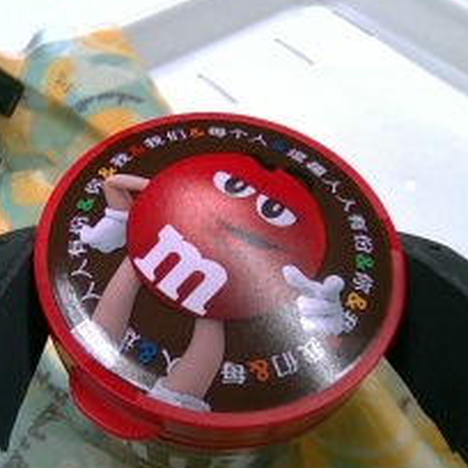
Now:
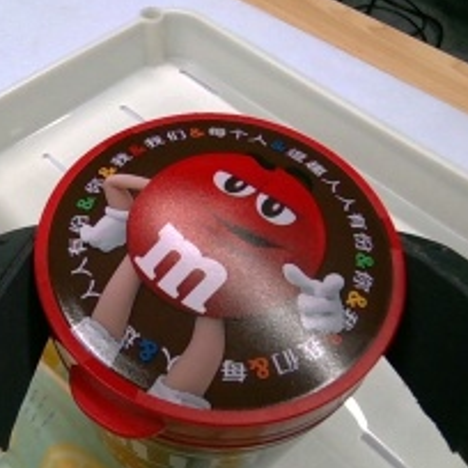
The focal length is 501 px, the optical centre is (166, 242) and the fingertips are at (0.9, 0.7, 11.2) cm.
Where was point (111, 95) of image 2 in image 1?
[259, 29]
